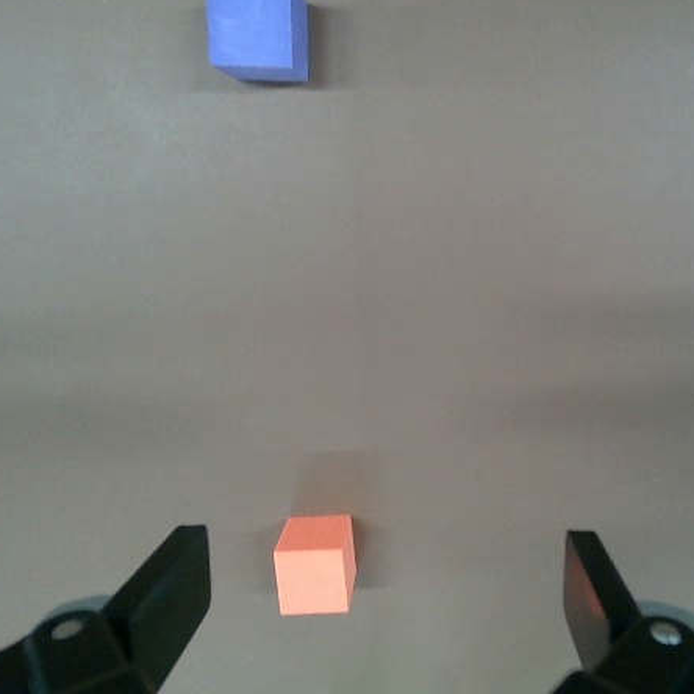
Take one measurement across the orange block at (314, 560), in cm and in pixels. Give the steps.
Real size ≈ 8.3 cm
Opposite edges: (313, 515), (316, 612)
Size in pixels = √((316 - 313)² + (612 - 515)²) = 97 px
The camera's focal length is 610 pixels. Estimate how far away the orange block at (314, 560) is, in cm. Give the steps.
Distance = focal length × real size / size in pixels = 610 × 8.3 / 97 = 52.2 cm
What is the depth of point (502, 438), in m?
0.553
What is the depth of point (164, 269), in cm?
51.3
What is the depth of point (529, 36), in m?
0.479
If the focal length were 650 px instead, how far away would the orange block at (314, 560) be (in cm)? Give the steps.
Distance = focal length × real size / size in pixels = 650 × 8.3 / 97 = 55.6 cm
